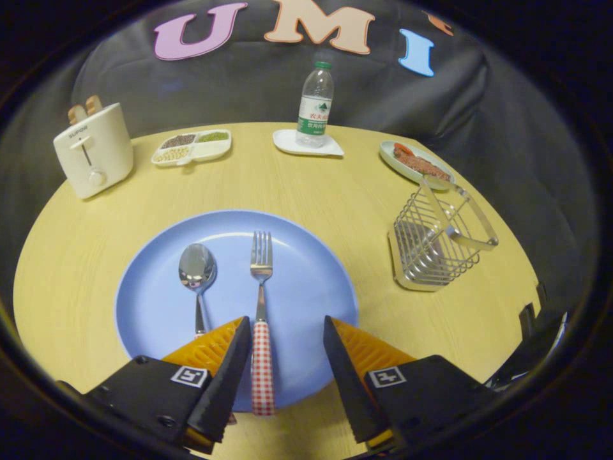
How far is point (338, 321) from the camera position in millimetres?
133

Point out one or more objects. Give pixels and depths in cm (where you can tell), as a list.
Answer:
- spoon (196, 271): 16.6 cm
- fork (262, 306): 15.4 cm
- blue plate (316, 281): 18.4 cm
- wire cutlery holder (438, 246)

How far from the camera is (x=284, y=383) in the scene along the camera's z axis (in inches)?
4.50

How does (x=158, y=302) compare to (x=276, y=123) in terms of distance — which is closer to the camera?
(x=158, y=302)

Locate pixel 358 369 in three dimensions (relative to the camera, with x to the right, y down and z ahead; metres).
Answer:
(0.025, 0.073, 0.074)

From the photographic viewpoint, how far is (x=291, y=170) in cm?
33.8

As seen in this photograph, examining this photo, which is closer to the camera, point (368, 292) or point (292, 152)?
point (368, 292)

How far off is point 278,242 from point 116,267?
0.638ft

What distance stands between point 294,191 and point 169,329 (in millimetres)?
250

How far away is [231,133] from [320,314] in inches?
19.28

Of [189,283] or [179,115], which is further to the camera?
[179,115]

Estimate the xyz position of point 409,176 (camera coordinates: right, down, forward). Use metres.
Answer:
(0.215, -0.130, 0.386)

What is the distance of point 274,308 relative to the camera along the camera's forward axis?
164 millimetres

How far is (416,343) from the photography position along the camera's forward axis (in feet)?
0.507

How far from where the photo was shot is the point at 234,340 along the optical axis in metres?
0.101

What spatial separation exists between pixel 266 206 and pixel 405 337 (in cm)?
23.6

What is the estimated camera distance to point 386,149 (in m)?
0.460

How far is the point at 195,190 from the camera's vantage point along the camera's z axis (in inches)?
10.53
